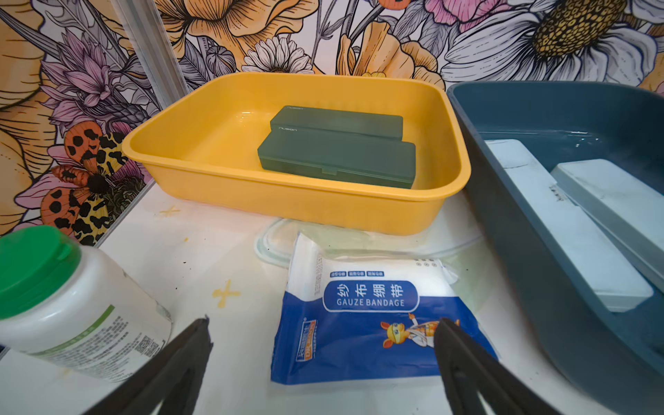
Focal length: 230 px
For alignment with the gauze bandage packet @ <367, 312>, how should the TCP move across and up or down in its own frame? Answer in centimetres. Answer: Right 2.7 cm and down 4.0 cm.
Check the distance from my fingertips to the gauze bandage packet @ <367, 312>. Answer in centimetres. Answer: About 6.4 cm.
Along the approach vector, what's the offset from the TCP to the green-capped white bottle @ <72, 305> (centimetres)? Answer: About 1.7 cm.
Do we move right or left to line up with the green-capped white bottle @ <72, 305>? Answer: Left.
